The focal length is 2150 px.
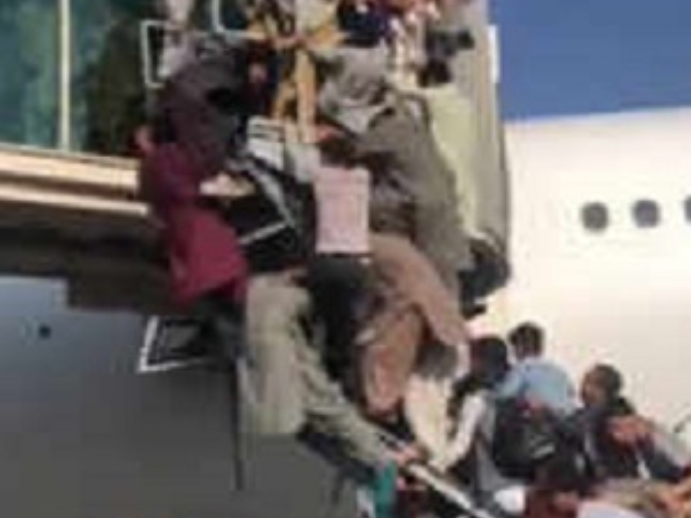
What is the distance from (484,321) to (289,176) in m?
4.76

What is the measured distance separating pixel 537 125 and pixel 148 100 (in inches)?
248

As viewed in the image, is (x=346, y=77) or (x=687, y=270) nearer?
(x=346, y=77)

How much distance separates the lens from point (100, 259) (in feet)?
38.6

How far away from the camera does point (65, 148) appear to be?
1062 centimetres

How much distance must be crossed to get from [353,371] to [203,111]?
154 centimetres

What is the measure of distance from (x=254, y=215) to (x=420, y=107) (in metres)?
1.12

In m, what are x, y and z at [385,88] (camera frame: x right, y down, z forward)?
(0.20, -0.84, 10.68)

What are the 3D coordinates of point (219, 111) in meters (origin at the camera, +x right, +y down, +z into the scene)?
(-0.60, -0.71, 10.38)

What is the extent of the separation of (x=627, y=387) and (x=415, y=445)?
4444 mm

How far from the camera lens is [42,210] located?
10.6 metres

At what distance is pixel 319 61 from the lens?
10640 millimetres

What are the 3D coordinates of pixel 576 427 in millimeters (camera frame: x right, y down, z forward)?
(1031, 749, 9571)

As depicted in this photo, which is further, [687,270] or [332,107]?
[687,270]

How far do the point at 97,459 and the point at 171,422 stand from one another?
1.81 feet

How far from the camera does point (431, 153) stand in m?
10.5

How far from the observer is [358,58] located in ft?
34.8

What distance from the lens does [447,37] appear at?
11.4 m

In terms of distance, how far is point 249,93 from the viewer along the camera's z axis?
34.7 ft

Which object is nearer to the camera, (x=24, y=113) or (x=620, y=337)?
(x=24, y=113)

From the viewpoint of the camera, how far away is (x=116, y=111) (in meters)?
10.9
